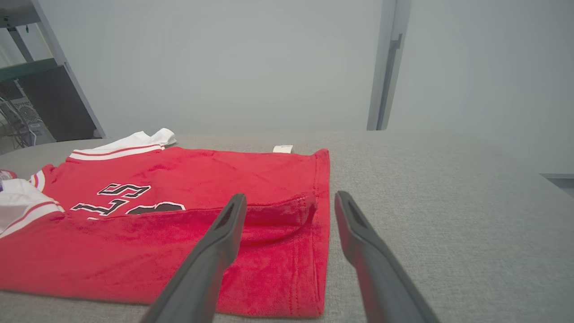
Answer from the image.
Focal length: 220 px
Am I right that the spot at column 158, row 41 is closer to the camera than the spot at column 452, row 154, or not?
Nope.
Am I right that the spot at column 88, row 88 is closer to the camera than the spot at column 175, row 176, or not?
Nope.
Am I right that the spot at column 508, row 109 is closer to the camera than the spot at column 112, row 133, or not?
Yep.
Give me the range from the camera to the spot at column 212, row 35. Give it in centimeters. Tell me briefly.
It's 61.3 centimeters away.
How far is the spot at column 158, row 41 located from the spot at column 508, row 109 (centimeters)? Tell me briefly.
They're about 106.1 centimeters apart.
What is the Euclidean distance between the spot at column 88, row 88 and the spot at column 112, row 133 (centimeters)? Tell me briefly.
16.9 centimeters or so.
